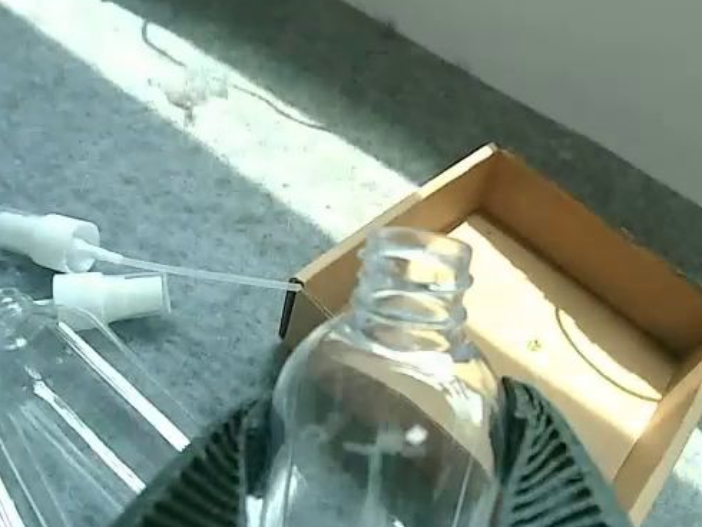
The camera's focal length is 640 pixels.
**Question:** Pixel (436, 453) vs pixel (9, 350), which is nearer the lens?
**Answer:** pixel (436, 453)

**Question:** Say which is more distant from the camera: the box at (675, 328) or pixel (565, 50).
**Answer:** pixel (565, 50)

**Question:** Which of pixel (22, 391) and pixel (118, 261) is at the greater distance from the camera?
**Answer:** pixel (118, 261)

**Question:** Assess if pixel (586, 212) is at a larger distance from the camera than pixel (616, 511). (yes/no)
**Answer:** yes

**Question:** So how far is pixel (436, 453) from the box at (675, 328)? Report lengths in centimeters. A rough figure will do. Write numbers in words.
**Answer:** twenty-five centimetres

**Question:** I want to know how far pixel (586, 212) is from pixel (22, 391). Report lengths in centimeters. A rough figure will do. Write numbers in words.
**Answer:** twenty-six centimetres

